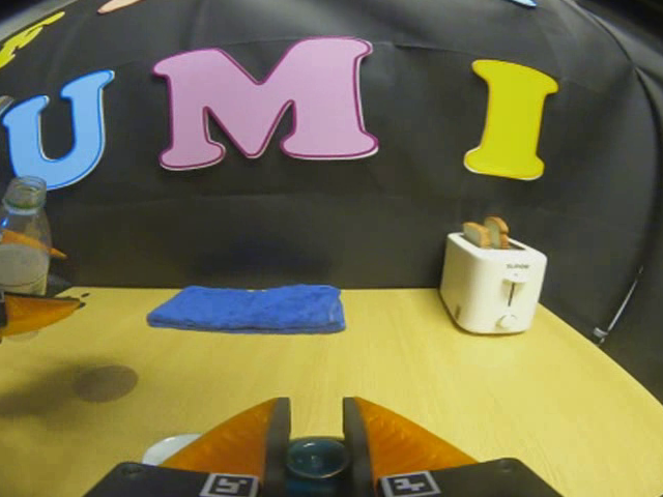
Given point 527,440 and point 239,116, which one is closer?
point 527,440

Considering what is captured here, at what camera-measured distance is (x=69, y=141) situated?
1.630 ft

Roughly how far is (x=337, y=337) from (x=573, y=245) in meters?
0.535

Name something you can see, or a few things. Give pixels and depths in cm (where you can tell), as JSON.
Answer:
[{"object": "blue towel", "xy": [250, 308], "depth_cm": 56.4}, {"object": "bottle", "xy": [16, 247]}, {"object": "dark teacup lid", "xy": [317, 460], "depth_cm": 9.1}, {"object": "white toaster", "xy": [493, 282], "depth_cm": 43.5}, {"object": "round brown coaster", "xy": [106, 382], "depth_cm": 34.7}]

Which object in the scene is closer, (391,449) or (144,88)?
(391,449)

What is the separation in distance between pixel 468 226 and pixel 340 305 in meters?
0.288

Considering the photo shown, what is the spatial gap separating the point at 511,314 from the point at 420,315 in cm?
17.0

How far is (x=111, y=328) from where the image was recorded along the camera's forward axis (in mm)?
510

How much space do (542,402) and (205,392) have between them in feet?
1.365

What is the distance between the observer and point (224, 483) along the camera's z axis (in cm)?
5.9

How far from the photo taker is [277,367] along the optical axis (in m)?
0.417

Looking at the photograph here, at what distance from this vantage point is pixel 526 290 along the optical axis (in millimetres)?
423

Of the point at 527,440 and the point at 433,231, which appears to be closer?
the point at 527,440

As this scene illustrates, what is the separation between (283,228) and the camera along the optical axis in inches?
23.70

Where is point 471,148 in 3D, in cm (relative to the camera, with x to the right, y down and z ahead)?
(24.7, -20.5, 52.6)

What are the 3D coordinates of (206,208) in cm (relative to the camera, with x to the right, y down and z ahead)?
(-23.0, -8.8, 58.2)

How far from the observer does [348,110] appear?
1.677 feet

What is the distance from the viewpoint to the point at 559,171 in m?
0.517
